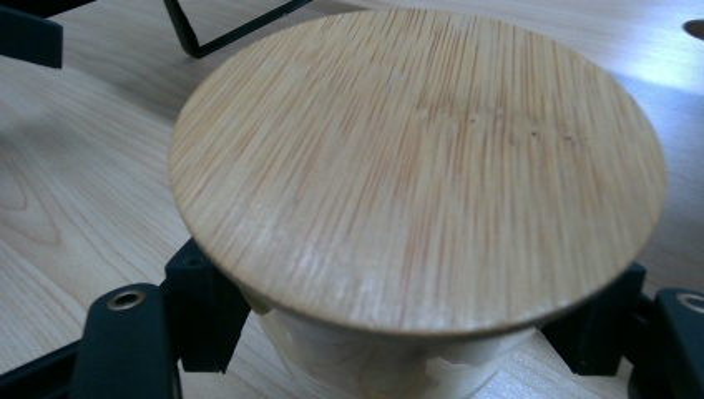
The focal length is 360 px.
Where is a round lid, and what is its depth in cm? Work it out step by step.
Pixel: (415, 158)
Endpoints: (171, 173), (664, 173)
Span in pixels = 664 - 171 = 493 px
True span ~ 8.0 cm
Depth = focal length * true span / span in pixels = 360 * 8.0 / 493 = 5.8 cm
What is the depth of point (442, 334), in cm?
4.3
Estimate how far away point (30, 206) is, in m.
0.198
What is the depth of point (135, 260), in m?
0.172
